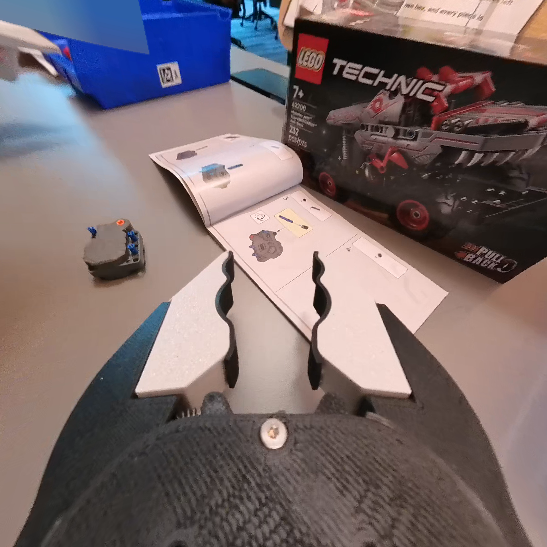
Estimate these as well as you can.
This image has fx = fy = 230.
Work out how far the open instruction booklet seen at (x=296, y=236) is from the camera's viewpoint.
0.235 metres

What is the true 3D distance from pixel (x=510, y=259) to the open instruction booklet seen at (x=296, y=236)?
0.185 metres

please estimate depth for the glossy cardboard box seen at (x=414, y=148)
0.191 metres

